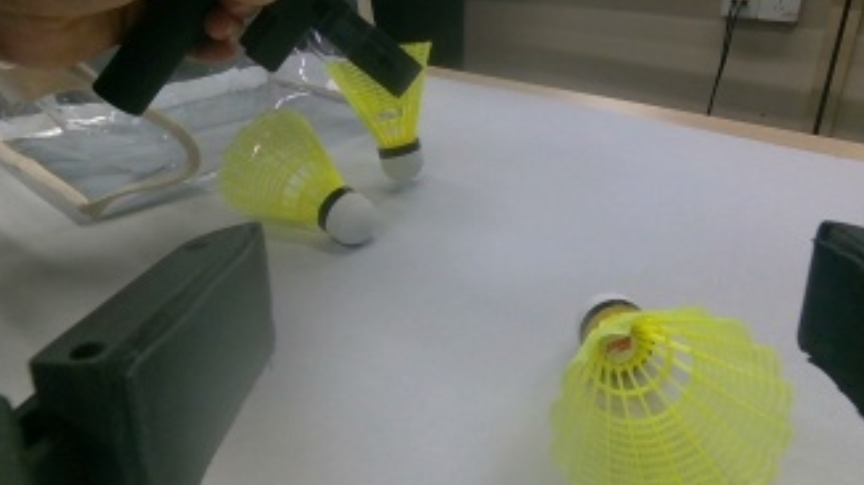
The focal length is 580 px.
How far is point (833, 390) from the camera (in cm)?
20.4
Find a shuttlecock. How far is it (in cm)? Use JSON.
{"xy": [669, 412], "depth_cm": 18.9}
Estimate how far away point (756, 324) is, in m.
0.237
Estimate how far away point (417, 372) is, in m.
0.216
